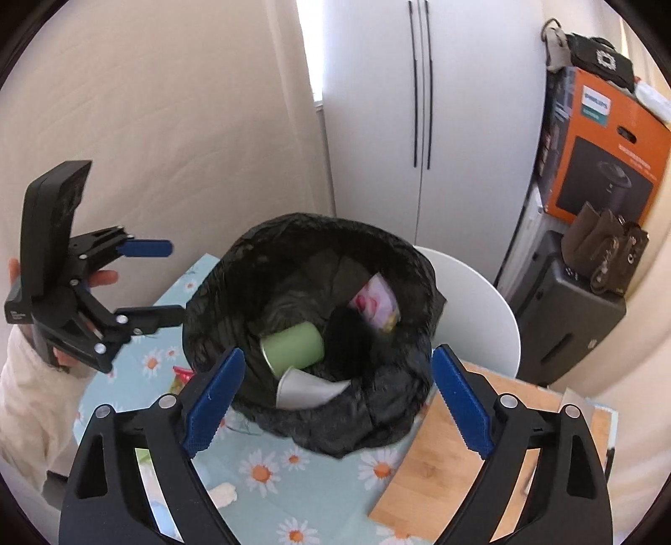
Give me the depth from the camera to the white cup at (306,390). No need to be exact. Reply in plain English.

259 millimetres, roughly.

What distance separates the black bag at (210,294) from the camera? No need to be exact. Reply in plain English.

259 millimetres.

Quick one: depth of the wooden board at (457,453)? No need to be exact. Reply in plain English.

Roughly 243 millimetres.

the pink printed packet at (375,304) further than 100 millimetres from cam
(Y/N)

Y

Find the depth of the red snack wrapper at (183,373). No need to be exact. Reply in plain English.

Maybe 349 millimetres.

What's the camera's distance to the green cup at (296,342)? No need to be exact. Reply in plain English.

Roughly 345 millimetres from the viewpoint.

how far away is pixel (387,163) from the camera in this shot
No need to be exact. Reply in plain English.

Approximately 1138 millimetres.

